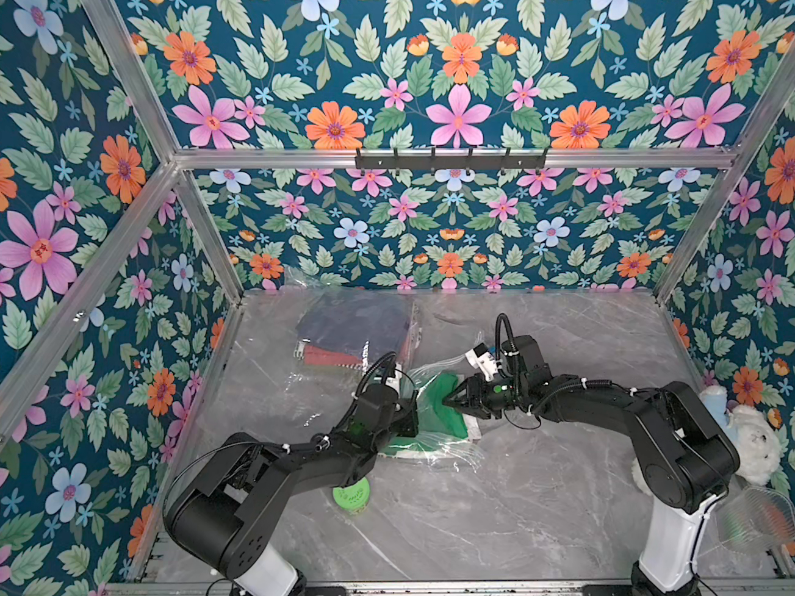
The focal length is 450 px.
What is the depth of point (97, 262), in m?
0.733
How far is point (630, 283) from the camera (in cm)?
124.7
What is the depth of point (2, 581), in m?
0.595
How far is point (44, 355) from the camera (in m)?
0.616
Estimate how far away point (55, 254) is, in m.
0.683
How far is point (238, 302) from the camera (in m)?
1.242
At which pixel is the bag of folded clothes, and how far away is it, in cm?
(336, 327), 101.9 cm
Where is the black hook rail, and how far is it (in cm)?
(395, 161), 94.0 cm
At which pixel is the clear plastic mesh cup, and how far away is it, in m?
(755, 517), 0.875 m
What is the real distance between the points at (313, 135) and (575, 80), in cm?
52.5
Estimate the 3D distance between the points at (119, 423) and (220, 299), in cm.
45.9
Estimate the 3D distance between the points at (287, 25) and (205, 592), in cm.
96.3
